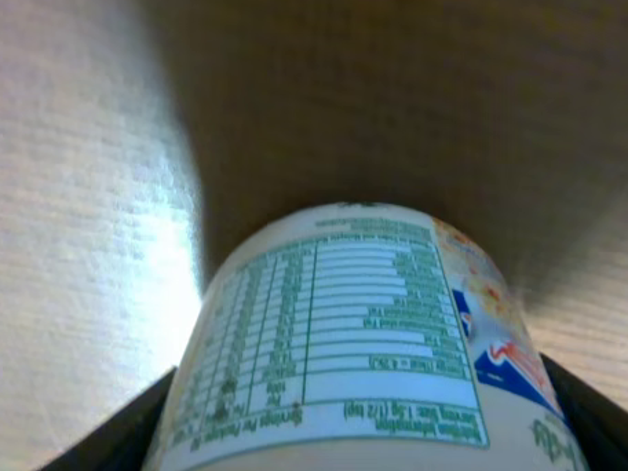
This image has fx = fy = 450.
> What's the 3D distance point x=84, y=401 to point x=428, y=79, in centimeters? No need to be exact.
13cm
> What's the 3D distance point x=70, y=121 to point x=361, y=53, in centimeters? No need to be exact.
5cm
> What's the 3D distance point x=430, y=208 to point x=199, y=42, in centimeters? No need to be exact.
5cm
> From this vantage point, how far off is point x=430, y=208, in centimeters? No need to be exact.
9cm
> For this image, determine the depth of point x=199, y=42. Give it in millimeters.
74mm
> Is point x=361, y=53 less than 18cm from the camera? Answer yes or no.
yes
